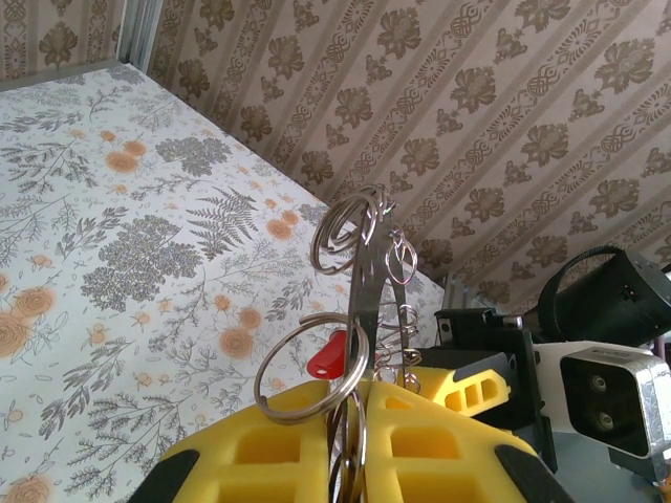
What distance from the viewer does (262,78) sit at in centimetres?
71.7

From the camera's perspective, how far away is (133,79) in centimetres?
69.8

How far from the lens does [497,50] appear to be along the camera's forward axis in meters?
0.584

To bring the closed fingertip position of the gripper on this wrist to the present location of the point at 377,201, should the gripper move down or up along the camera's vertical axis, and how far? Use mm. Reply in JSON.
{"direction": "up", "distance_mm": 47}

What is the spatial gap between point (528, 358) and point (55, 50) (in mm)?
767

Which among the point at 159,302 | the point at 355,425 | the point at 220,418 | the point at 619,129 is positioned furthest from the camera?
the point at 619,129

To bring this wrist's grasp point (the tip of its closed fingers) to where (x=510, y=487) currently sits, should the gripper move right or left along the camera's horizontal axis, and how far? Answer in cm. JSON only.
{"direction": "right", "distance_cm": 2.1}

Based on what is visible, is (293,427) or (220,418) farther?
(220,418)

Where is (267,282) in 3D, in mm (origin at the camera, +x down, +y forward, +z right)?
(41, 559, -97)

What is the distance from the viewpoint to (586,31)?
0.541 meters

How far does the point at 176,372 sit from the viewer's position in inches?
16.52

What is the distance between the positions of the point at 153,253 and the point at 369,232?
18.27 inches

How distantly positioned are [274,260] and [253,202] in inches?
4.52

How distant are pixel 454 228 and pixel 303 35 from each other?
422mm

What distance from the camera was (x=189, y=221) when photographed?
559 mm

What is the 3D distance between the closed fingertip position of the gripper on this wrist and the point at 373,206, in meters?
0.046

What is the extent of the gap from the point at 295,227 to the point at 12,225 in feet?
1.186

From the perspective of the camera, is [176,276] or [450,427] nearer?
[450,427]

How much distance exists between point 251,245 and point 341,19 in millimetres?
377

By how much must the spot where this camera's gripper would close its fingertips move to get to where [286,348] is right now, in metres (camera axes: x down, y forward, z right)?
(0.085, 0.413, -0.067)

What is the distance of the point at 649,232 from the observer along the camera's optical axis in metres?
0.650

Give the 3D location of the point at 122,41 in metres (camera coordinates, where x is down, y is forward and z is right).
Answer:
(-0.379, 0.726, -0.390)

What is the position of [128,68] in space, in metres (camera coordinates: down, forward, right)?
(-0.323, 0.711, -0.370)

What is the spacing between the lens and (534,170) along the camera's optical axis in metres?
0.655

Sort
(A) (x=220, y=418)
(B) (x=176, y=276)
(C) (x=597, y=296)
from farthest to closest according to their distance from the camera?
(B) (x=176, y=276), (A) (x=220, y=418), (C) (x=597, y=296)

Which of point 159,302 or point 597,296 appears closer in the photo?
point 597,296

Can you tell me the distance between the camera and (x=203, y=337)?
0.459m
